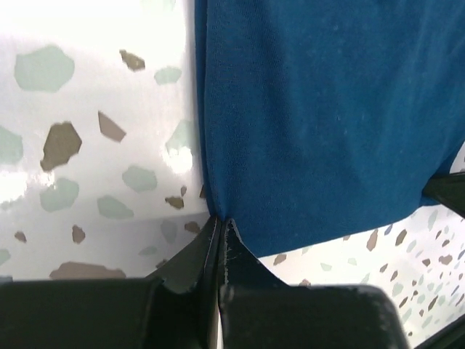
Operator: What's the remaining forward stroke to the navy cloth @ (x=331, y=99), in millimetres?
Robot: 57
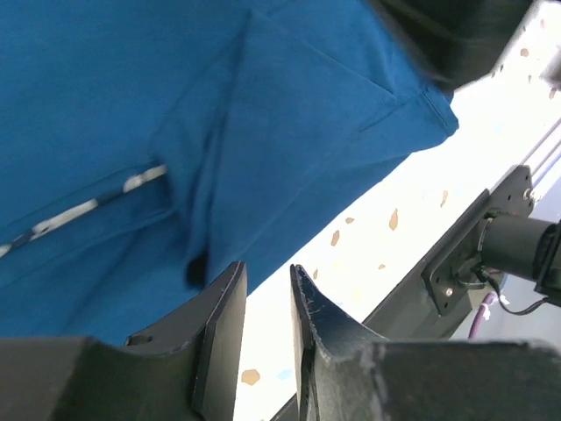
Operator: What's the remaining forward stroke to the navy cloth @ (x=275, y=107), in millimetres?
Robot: 107
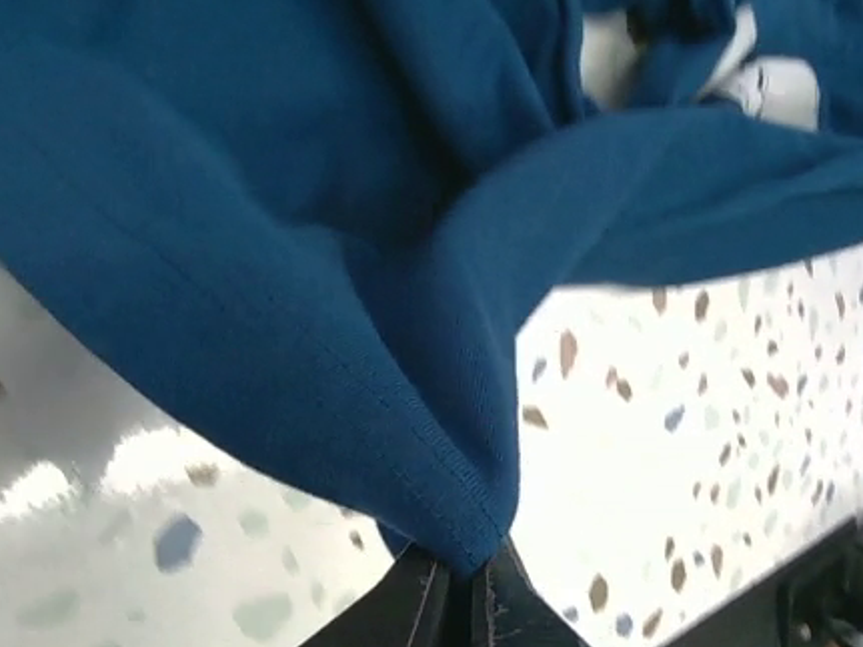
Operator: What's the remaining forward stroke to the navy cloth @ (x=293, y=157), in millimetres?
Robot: 124
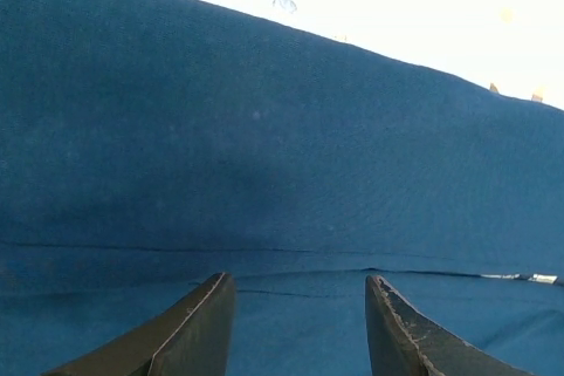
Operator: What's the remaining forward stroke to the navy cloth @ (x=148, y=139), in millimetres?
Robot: 34
